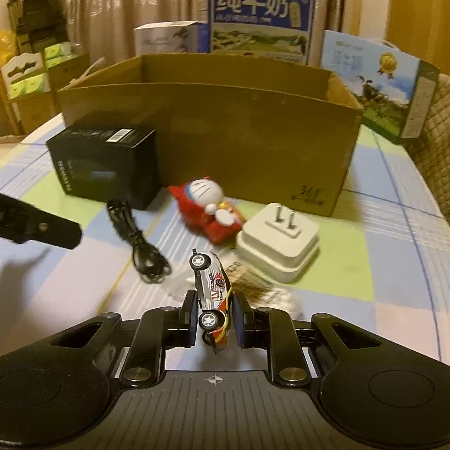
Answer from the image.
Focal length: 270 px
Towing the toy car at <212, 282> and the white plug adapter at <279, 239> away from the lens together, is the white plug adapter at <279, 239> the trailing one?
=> No
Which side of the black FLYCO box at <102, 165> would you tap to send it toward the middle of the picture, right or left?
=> Left
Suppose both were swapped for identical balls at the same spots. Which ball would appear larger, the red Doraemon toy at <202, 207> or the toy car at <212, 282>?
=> The toy car
